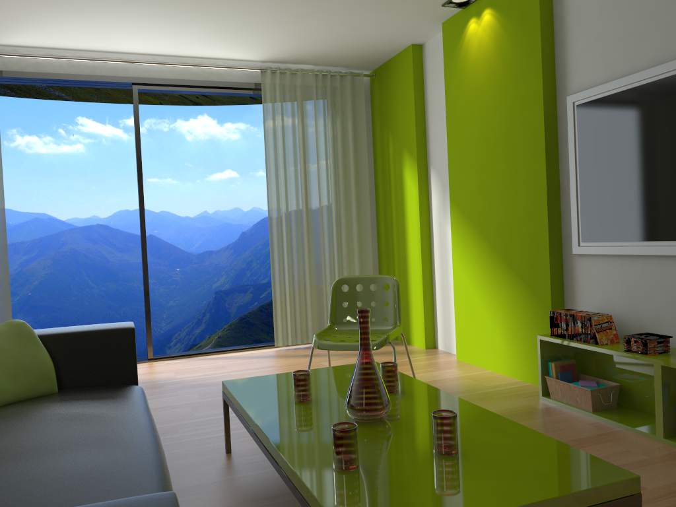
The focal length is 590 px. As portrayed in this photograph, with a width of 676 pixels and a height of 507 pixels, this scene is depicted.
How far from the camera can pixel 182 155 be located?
1121 centimetres

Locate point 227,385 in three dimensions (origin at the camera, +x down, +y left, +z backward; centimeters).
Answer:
(61, 51, -272)

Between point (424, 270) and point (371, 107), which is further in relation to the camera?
point (371, 107)

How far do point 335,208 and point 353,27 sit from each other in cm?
169

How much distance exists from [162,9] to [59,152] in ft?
24.2

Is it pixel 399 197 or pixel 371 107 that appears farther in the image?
pixel 371 107

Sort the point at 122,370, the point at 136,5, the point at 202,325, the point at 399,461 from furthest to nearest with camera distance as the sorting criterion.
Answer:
the point at 202,325 → the point at 136,5 → the point at 122,370 → the point at 399,461

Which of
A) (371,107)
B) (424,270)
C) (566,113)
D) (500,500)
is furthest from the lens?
(371,107)

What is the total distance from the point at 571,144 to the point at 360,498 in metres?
2.68

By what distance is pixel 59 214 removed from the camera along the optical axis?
10378 mm

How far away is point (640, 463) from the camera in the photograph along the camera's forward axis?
8.04ft

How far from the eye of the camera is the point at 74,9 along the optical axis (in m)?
3.96

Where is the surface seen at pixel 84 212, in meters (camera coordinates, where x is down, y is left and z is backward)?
(-0.73, 4.57, -10.58)

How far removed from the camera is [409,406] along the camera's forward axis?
88.3 inches

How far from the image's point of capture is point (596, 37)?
3267 mm

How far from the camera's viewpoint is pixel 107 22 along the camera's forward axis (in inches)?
166

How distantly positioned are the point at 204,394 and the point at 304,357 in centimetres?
123

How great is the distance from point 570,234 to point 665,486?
1.66 meters

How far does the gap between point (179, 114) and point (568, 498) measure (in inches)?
429

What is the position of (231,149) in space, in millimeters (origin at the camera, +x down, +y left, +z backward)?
(-2022, 2074, -11387)

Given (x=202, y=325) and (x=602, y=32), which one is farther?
(x=202, y=325)

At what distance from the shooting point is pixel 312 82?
5.49 m

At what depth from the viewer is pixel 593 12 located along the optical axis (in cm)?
328
